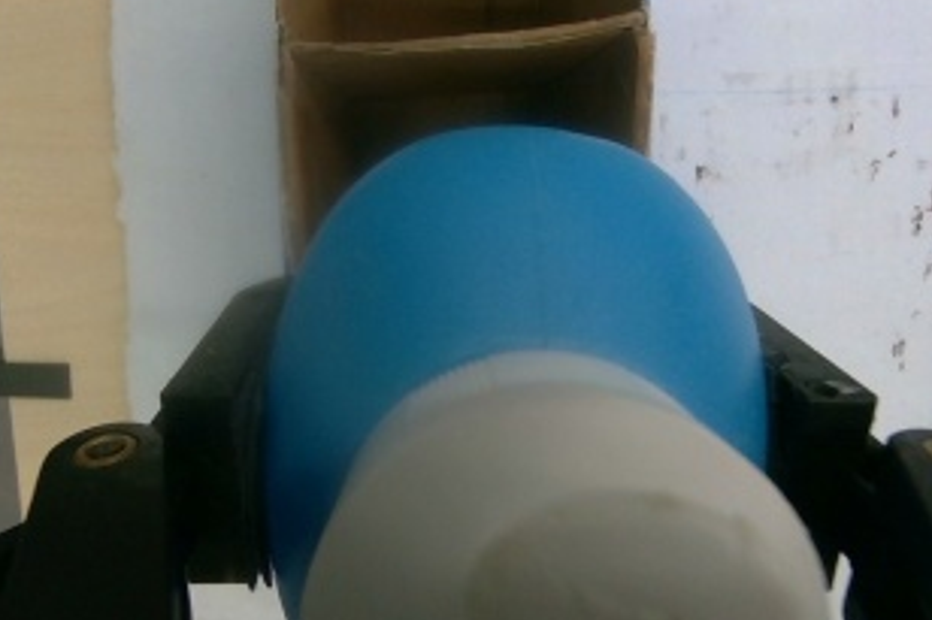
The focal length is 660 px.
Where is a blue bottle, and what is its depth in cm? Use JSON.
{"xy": [515, 279], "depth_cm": 7.3}
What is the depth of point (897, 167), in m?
0.338
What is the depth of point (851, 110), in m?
0.334
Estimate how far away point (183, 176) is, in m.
0.353
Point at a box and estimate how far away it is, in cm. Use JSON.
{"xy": [461, 7], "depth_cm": 32.7}
